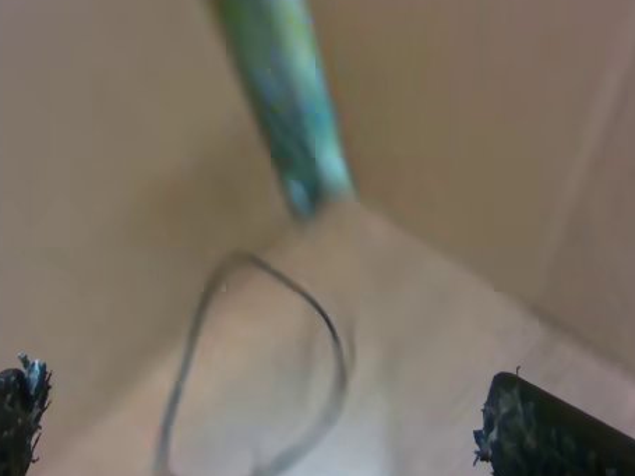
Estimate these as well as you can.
Query: Find the left/right offset of the blurred greenish bar seen at (x=278, y=92) relative to the tips of the gripper. (Unit: millimeters) Reply in plain English.
Result: 8 mm to the right or so.
Query: How far must I push the gripper forward so the fingertips line up with the blurred greenish bar seen at (x=278, y=92), in millimeters? Reply in plain English.
Result: 341 mm along the approach axis.
Query: wrist cam: the blurred greenish bar seen at (x=278, y=92) above or below the jaws' center line, how far
(Unit: millimeters) Reply in plain English.
Result: Shift 14 mm up to line up.
